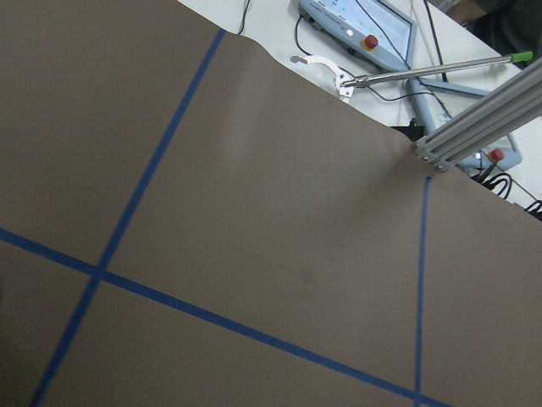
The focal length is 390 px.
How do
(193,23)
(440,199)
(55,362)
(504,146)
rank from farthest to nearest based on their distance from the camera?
(504,146) → (440,199) → (193,23) → (55,362)

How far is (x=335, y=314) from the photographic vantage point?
48.4 cm

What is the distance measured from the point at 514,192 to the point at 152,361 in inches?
36.25

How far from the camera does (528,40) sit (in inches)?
54.77

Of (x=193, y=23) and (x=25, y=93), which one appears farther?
(x=193, y=23)

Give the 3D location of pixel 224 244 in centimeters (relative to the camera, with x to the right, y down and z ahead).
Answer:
(-5.4, 4.5, 45.5)

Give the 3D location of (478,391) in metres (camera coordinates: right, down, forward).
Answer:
(0.283, 0.253, 0.534)

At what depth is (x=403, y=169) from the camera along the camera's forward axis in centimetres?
64.2

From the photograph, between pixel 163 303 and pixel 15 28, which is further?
pixel 15 28

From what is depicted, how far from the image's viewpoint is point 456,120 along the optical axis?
600 mm

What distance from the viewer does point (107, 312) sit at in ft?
1.234

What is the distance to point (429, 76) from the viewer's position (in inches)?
37.32

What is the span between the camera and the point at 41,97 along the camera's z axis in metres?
0.427

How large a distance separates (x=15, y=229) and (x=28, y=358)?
0.386ft

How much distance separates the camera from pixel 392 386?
0.480 metres

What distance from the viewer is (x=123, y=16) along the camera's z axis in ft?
1.692

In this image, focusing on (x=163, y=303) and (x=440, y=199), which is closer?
(x=163, y=303)

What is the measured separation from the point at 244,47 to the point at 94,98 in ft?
0.780

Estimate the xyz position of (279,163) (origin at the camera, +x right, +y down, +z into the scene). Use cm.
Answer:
(1.0, -5.8, 53.4)

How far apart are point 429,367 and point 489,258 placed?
0.793 feet

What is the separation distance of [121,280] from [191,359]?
10.6cm

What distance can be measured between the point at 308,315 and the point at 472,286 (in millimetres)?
301

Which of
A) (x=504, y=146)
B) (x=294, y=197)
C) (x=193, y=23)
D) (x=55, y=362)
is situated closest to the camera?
(x=55, y=362)
